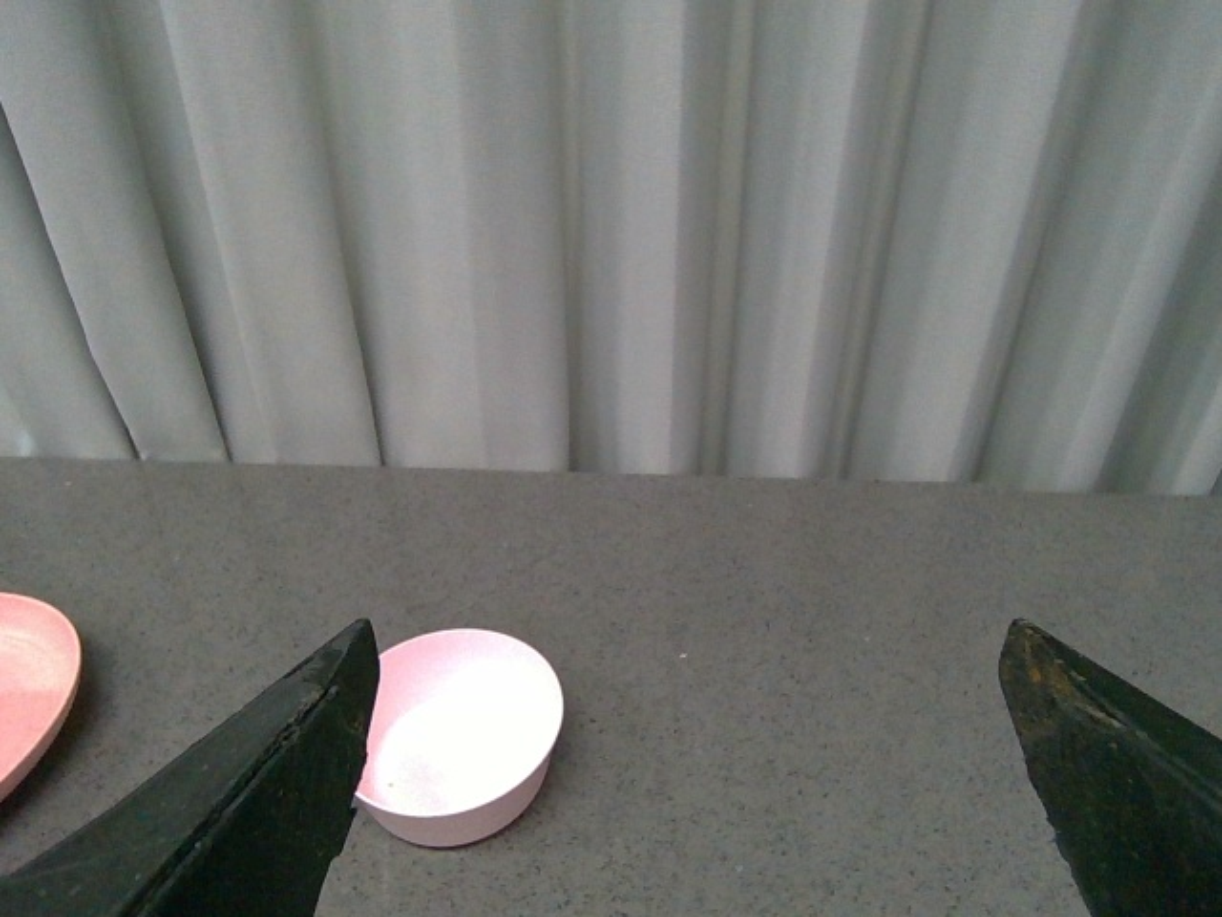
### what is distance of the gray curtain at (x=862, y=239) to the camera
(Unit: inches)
Around 24.4 inches

